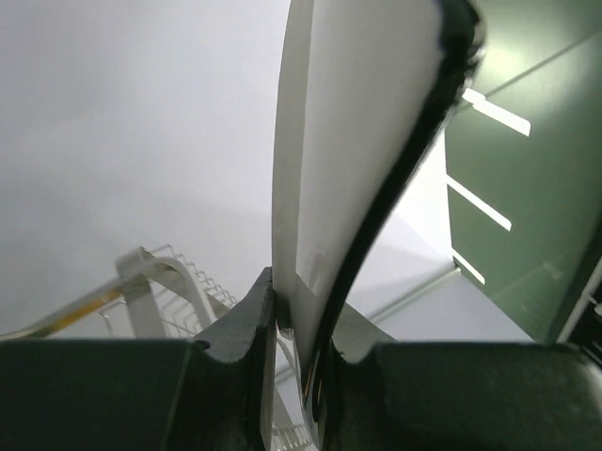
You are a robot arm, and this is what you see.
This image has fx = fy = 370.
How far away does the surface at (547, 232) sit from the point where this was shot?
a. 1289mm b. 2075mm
b
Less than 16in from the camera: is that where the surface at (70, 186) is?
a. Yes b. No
b
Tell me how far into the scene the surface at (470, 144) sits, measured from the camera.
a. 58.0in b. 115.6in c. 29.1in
a
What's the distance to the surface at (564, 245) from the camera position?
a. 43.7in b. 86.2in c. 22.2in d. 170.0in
b
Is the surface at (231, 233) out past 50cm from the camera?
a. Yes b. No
a
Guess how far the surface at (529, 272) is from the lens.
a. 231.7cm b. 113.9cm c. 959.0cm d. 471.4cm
a
